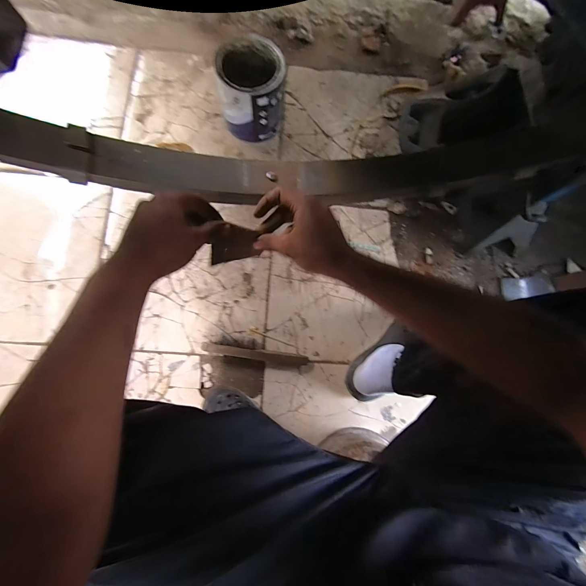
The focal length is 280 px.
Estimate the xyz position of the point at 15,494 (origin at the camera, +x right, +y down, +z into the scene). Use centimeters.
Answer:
(-15.5, 11.3, 15.8)

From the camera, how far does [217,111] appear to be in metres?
0.73

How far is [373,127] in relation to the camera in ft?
2.46

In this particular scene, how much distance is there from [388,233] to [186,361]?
0.58 m

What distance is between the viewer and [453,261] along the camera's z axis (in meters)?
0.73

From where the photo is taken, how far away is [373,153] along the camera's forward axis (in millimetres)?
751

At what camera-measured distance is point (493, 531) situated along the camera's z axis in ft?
0.98

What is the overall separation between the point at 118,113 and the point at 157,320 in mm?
516

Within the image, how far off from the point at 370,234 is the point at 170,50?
70.6cm

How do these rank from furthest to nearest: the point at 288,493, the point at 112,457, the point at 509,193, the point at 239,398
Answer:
1. the point at 509,193
2. the point at 239,398
3. the point at 288,493
4. the point at 112,457

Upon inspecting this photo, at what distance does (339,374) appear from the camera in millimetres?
653

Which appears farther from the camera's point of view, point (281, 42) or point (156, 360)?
point (281, 42)

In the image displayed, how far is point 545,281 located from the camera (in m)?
0.72

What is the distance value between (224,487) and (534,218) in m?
0.74

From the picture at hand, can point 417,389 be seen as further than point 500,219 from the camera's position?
No

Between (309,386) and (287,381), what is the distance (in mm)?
52

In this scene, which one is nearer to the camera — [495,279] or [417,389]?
[417,389]

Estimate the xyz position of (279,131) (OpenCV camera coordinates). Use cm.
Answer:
(-3.4, -41.8, 73.1)

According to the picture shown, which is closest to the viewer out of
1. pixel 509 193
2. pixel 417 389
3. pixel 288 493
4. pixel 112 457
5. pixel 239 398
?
pixel 112 457

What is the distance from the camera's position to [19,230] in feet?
2.10

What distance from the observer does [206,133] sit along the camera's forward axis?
71.6 centimetres

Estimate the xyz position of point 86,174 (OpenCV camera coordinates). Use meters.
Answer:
(-0.276, -0.158, 0.377)

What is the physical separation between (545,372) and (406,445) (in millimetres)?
244
